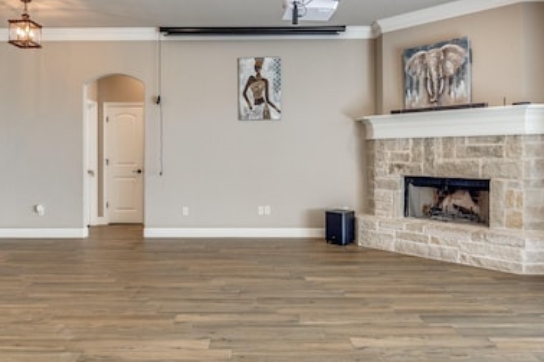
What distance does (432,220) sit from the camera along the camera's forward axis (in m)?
5.45

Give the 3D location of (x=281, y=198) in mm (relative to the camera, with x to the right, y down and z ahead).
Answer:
(114, 234, 6148)

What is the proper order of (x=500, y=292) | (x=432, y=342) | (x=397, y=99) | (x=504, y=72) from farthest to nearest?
1. (x=397, y=99)
2. (x=504, y=72)
3. (x=500, y=292)
4. (x=432, y=342)

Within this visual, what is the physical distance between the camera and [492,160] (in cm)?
480

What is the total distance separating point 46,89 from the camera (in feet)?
19.3

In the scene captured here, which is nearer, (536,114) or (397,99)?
(536,114)

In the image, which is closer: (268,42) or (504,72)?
(504,72)

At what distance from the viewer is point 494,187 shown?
4.81m

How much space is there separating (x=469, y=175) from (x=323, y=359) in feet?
10.6

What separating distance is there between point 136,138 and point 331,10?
5.50 meters

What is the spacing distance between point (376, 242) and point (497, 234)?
4.52 ft

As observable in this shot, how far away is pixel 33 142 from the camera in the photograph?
593 centimetres

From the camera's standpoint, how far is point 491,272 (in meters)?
4.55

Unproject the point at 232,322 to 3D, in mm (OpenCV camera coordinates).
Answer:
(-283, 976, 3124)

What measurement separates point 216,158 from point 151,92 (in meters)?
1.28

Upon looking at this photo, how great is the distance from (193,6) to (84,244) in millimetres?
3289

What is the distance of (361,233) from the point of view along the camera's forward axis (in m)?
5.71

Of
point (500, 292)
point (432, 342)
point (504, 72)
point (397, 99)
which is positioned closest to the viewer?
point (432, 342)

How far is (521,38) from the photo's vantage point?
467cm

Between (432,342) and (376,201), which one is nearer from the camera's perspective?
(432,342)

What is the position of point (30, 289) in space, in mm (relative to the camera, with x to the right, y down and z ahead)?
(-2095, 935, 3777)

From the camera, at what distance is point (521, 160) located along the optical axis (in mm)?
4588

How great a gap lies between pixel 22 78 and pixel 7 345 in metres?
4.39
